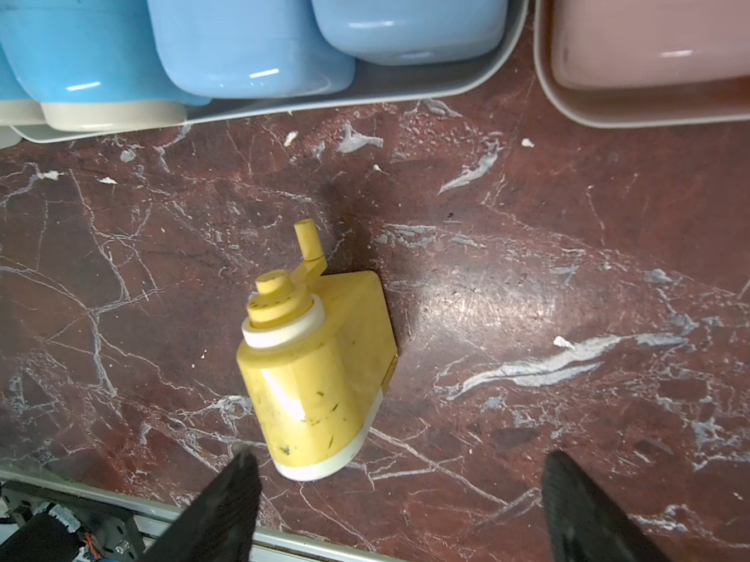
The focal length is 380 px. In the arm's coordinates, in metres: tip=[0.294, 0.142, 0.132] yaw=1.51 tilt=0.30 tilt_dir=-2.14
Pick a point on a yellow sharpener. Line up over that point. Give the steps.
Yellow sharpener: pixel (316, 355)
Going straight down, the gripper lands at: (458, 282)
Error right in the picture: about -0.049 m
Error up in the picture: about -0.006 m
Picture right, in the arm's axes = (cos(yaw), sin(yaw)) = (cos(1.51), sin(1.51)) = (0.061, 0.998)
Picture up, in the arm's axes = (-sin(yaw), cos(yaw)) = (-0.998, 0.061)
Move = error right * picture right + error up * picture up = -0.049 * (0.061, 0.998) + (-0.006) * (-0.998, 0.061) = (0.003, -0.049) m
Target = tip + move = (0.294, 0.142) + (0.003, -0.049) = (0.297, 0.093) m
Length of the move = sqrt(0.003^2 + (-0.049)^2) = 0.049 m
Lined up already (within 0.02 m)? 0.049 >= 0.02, so no
